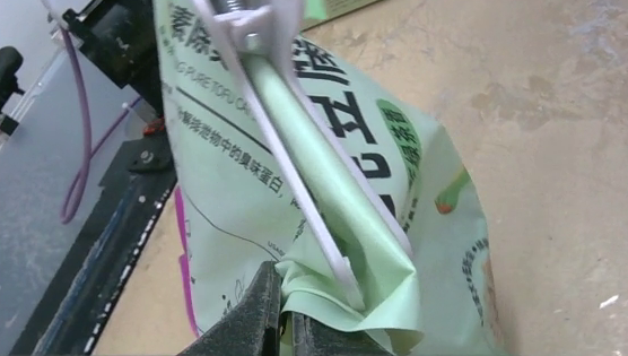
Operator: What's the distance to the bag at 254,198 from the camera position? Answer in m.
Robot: 0.158 metres
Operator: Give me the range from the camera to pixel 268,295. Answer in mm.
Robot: 107 millimetres
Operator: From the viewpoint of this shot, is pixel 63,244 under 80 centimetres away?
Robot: yep
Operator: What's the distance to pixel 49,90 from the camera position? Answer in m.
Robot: 0.875 metres
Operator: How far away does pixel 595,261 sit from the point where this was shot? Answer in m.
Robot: 0.253 metres
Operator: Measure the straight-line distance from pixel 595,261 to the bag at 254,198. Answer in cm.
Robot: 19.2 centimetres
